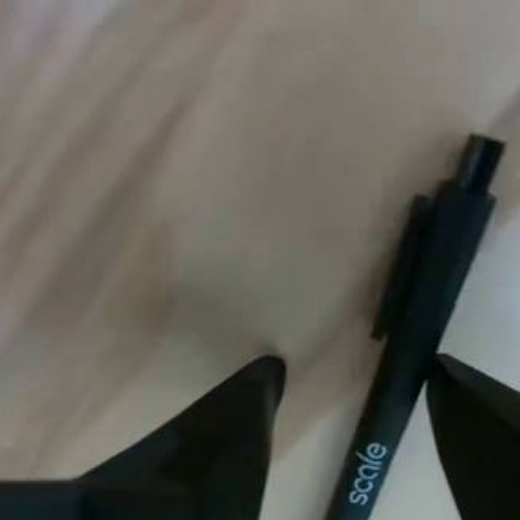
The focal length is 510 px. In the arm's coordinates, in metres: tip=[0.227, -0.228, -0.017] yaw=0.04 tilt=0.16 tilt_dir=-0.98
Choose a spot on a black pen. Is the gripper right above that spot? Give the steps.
Black pen: at (418, 339)
Where the gripper would land: (344, 380)
Offset right in the picture ≈ 0.011 m
Offset up in the picture ≈ 0.017 m
Picture right, in the arm's axes = (cos(yaw), sin(yaw)) = (cos(0.04), sin(0.04)) = (0.999, 0.040)
Picture up, in the arm's axes = (-sin(yaw), cos(yaw)) = (-0.040, 0.999)
Move = offset right × picture right + offset up × picture up = 0.011 × (0.999, 0.040) + 0.017 × (-0.040, 0.999) = (0.010, 0.017) m
New position = tip + move = (0.227, -0.228) + (0.010, 0.017) = (0.237, -0.211) m
Length of the move = √(0.010² + 0.017²) = 0.01972 m
Lined up (within 0.02 m)? 0.01972 < 0.02, so yes
